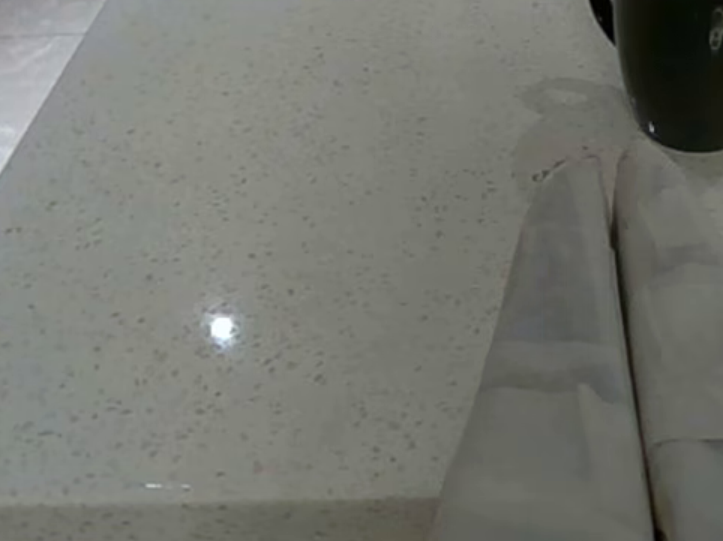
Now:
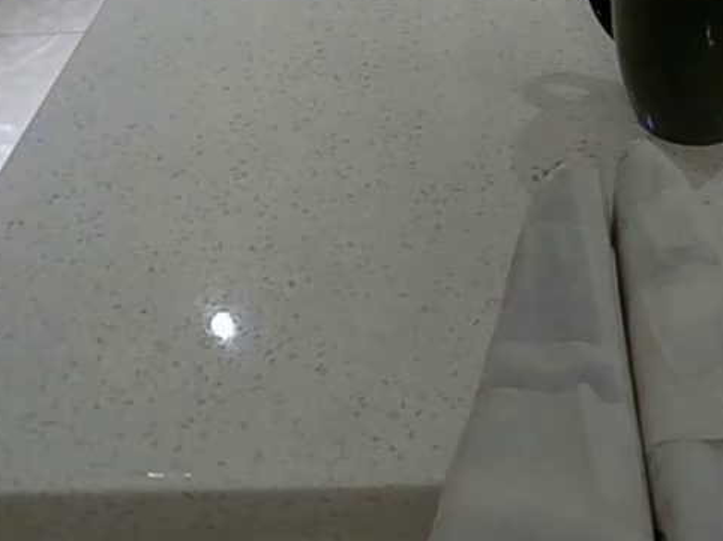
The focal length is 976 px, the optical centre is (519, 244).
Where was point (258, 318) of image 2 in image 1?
[257, 326]
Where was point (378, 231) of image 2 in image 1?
[378, 239]
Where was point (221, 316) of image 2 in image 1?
[219, 325]
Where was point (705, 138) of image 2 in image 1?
[707, 145]
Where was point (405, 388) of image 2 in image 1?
[405, 398]
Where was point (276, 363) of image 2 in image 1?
[275, 372]
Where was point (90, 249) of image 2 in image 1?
[88, 256]
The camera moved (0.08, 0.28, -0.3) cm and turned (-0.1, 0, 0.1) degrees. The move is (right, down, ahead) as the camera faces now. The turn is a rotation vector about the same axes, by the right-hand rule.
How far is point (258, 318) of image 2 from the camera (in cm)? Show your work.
In image 1: (257, 326)
Lens distortion: small
Without the rotation = (257, 326) rotated by (0.1, 0, -0.1) degrees = (257, 325)
Parallax in y = 325 - 318 = 7 px, too small to triangulate
Estimated depth: about 40.4 cm
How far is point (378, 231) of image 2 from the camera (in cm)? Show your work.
In image 1: (378, 239)
Lens distortion: small
Without the rotation = (378, 239) rotated by (0.1, 0, -0.1) degrees = (378, 238)
Parallax in y = 238 - 231 = 7 px, too small to triangulate
Estimated depth: about 44.1 cm
